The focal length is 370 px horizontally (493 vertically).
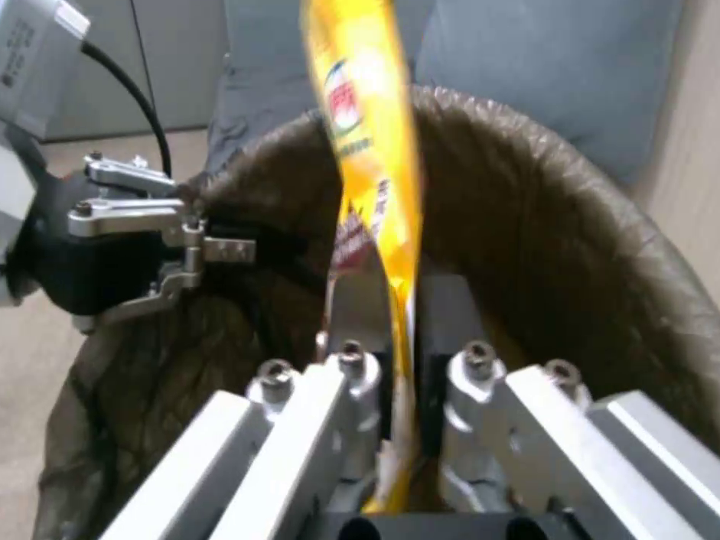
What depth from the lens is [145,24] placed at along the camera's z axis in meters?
1.543

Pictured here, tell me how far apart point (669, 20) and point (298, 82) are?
836mm

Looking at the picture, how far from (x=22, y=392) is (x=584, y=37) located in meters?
1.072

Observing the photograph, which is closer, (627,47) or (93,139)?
(627,47)

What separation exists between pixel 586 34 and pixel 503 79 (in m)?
0.159

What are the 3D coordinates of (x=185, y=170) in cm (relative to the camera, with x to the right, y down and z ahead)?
(-67.3, -28.8, 144.2)

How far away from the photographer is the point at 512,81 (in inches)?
29.15

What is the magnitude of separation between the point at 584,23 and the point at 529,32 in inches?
3.94

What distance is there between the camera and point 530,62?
0.704 meters

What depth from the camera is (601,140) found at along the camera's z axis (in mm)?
655

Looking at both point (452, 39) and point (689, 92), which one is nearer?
point (689, 92)

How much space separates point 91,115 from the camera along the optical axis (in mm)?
1543

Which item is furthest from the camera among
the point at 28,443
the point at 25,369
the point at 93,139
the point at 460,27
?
the point at 93,139

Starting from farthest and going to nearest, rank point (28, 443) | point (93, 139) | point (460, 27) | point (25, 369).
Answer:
point (93, 139) > point (460, 27) > point (25, 369) > point (28, 443)

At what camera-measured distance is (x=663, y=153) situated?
668mm

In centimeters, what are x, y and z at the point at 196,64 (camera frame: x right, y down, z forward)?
(-72.4, -68.1, 165.0)

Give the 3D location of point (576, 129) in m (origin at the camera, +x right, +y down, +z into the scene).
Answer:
(0.391, -0.190, 0.671)

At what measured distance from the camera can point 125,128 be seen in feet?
5.339

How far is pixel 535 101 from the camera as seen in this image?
0.710 metres

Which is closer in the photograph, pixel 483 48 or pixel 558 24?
pixel 558 24

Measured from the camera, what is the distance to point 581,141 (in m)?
0.668

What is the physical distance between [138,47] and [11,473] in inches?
56.71

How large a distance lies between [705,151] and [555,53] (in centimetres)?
26.5
